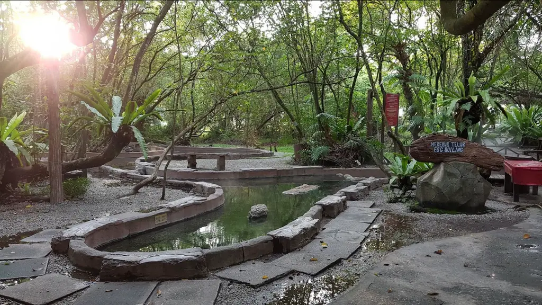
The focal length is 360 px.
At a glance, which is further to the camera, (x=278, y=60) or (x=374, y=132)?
(x=374, y=132)

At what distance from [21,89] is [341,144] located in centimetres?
957

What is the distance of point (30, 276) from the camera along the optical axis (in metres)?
3.18

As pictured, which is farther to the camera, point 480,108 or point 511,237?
point 480,108

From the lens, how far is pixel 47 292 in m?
2.83

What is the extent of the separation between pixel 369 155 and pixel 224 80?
19.5ft

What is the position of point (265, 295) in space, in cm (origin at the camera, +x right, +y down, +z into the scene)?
(-4, 117, 291)

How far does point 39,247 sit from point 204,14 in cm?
560

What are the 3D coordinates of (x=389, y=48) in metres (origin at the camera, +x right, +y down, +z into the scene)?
(3.58, -3.14, 10.77)

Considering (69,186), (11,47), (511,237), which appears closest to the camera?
(511,237)

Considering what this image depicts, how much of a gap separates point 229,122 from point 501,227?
1894 cm

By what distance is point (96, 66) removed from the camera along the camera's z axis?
341 inches

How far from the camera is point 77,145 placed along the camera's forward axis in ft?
28.6

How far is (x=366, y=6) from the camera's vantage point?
356 inches

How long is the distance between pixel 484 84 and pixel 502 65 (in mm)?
2792

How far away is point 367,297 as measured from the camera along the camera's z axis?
2809mm

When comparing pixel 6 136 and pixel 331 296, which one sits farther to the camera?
pixel 6 136

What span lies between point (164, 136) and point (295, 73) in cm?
980

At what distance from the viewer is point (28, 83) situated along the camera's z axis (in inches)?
380

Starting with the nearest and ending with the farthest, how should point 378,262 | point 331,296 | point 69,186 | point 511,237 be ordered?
point 331,296, point 378,262, point 511,237, point 69,186

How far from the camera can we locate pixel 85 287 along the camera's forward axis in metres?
2.95

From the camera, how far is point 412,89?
12.2 metres

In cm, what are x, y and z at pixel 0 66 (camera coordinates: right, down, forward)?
(-391, -124, 515)
